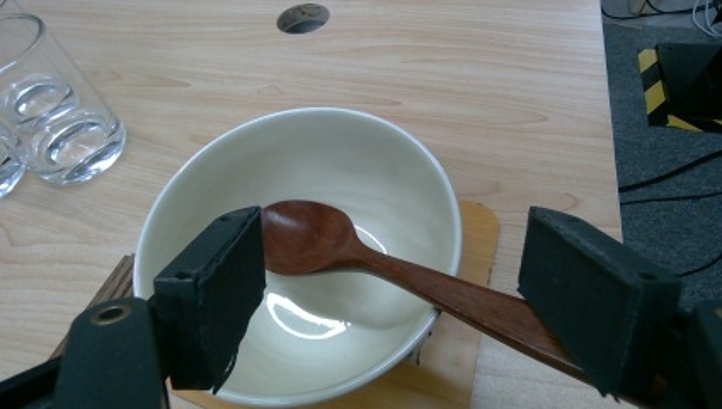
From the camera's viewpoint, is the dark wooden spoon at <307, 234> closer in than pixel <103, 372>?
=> No.
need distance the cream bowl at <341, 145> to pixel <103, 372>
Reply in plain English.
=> Straight-line distance, the cream bowl at <341, 145> to pixel <103, 372>: 13.7 cm.
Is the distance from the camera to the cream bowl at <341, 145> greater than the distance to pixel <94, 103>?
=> No.
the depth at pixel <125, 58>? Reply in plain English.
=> From where the picture was taken, pixel <125, 58> is about 33.7 cm away.
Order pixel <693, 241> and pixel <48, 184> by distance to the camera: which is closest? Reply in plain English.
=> Between pixel <693, 241> and pixel <48, 184>, the one closer to the camera is pixel <48, 184>.
